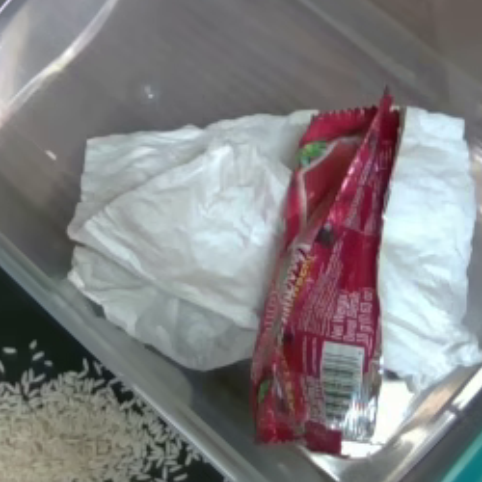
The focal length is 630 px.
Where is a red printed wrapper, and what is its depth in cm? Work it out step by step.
Pixel: (319, 336)
Endpoints: (309, 447), (337, 113)
Apparent size = √((337 - 309)² + (447 - 113)²) = 335 px
True size ≈ 12.9 cm
Distance = focal length × true size / apparent size = 630 × 12.9 / 335 = 24.3 cm
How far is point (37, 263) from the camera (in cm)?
21.4
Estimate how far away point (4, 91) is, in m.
0.311
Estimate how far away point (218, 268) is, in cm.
23.9
